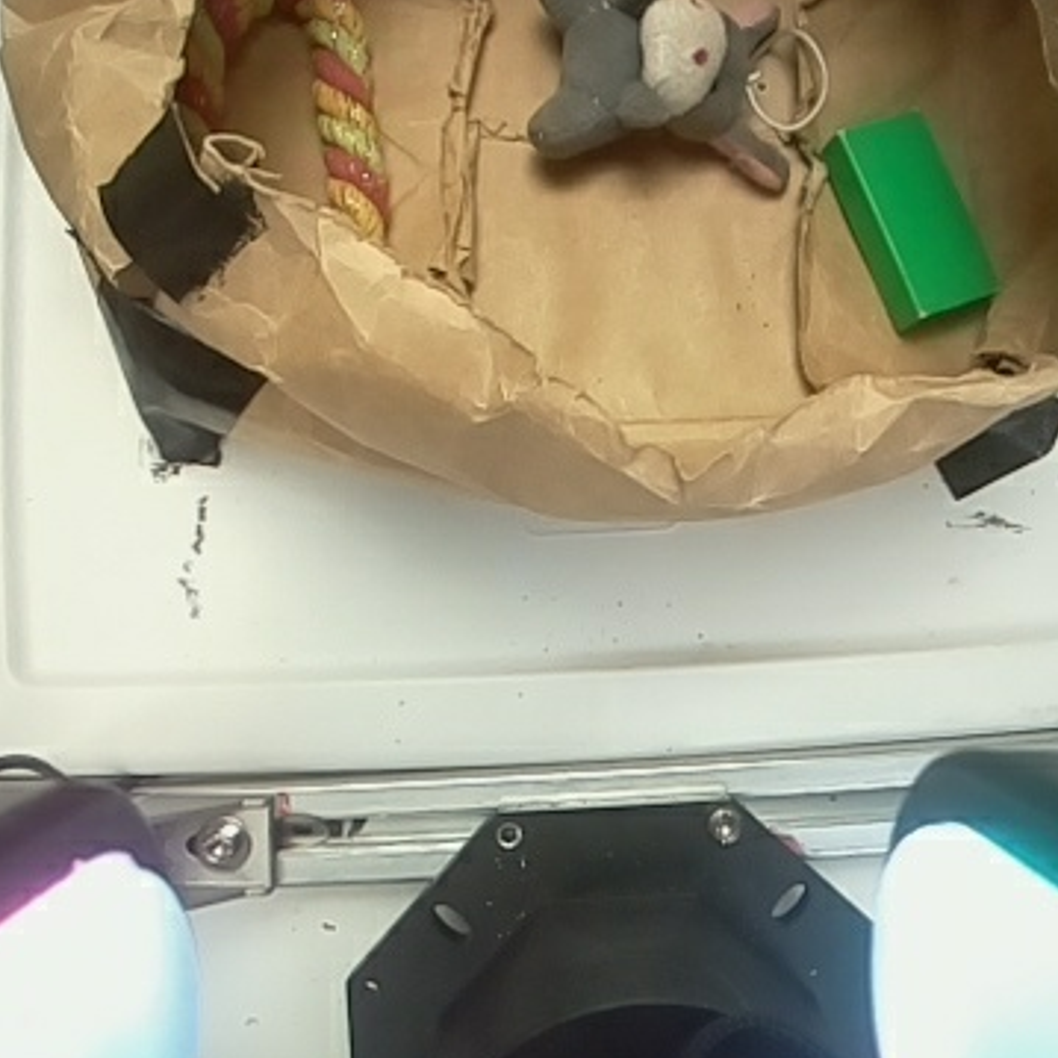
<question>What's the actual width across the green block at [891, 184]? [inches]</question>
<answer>1.3 inches.</answer>
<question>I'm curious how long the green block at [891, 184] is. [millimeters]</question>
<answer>60 millimeters.</answer>
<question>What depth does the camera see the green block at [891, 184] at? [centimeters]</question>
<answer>27.7 centimeters.</answer>
